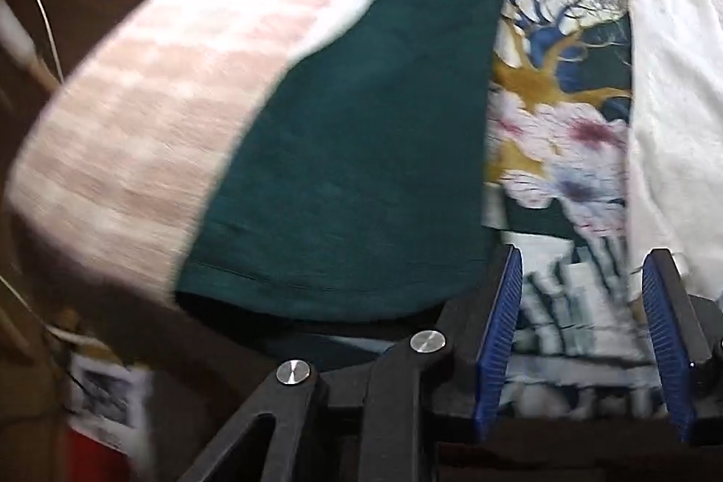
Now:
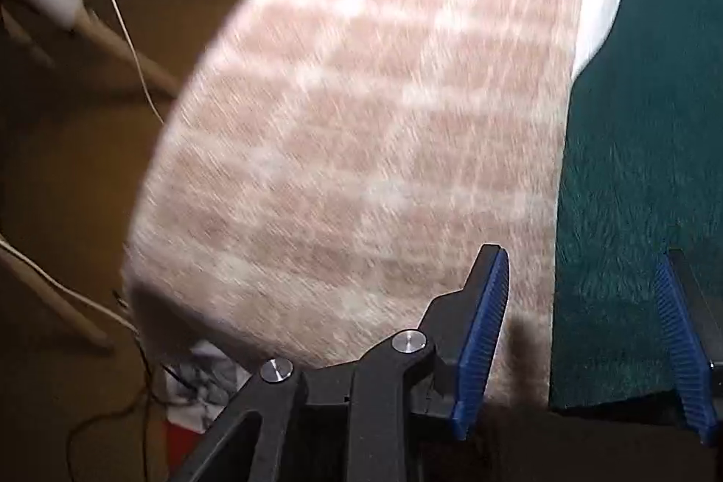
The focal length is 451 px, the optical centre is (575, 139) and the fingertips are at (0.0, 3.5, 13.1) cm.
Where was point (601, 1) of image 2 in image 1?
[335, 22]
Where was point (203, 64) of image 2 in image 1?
[77, 71]
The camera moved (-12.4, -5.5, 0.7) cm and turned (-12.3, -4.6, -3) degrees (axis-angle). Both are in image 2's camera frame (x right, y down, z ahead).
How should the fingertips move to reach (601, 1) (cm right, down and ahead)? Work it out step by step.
In image 1: (335, 22)
Lens distortion: too large to triangulate
Depth ≈ 21.1 cm
Right of the camera ≈ 1.3 cm
Down from the camera ≈ -6.7 cm
From the fingertips = (right, down, depth) − fingertips = (1.3, -6.7, 21.1) − (0.0, 3.5, 13.1) = (1.3, -10.2, 8.0) cm
Would the fingertips close on that exact spot? no
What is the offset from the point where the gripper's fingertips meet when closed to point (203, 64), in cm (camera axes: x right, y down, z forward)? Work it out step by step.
In image 1: (77, 71)
Lens distortion: too large to triangulate
Depth ≈ 14.0 cm
Right of the camera ≈ -15.6 cm
Down from the camera ≈ -3.2 cm
From the fingertips = (right, down, depth) − fingertips = (-15.6, -3.2, 14.0) − (0.0, 3.5, 13.1) = (-15.6, -6.7, 0.9) cm
Would the fingertips close on that exact spot? no
